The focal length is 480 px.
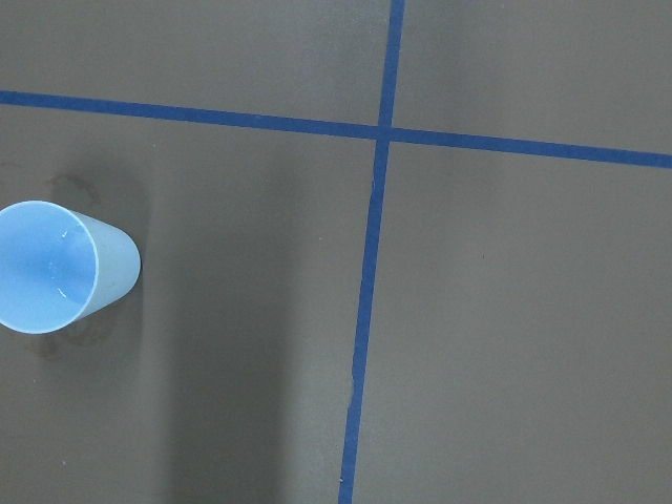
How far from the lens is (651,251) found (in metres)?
0.357

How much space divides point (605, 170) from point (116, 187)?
364mm

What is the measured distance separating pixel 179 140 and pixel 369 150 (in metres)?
0.142

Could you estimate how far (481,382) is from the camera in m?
0.359

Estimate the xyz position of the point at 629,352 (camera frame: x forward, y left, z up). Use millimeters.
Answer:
(357, -217, -76)

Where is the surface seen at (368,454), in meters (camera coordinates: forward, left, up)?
(0.361, -0.024, -0.152)

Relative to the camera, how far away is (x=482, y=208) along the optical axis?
0.359 meters

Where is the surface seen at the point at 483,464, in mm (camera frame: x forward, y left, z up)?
(359, -109, -159)

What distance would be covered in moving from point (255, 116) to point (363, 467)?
27.4 cm

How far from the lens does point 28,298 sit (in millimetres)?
314

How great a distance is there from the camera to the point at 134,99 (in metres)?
0.362

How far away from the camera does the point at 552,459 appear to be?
35.9 cm

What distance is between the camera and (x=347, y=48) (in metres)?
0.359

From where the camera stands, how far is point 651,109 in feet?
1.170

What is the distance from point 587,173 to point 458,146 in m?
0.097

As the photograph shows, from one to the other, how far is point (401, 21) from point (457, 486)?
1.142 feet

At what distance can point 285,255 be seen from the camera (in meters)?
0.361

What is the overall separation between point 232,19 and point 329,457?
33.4cm
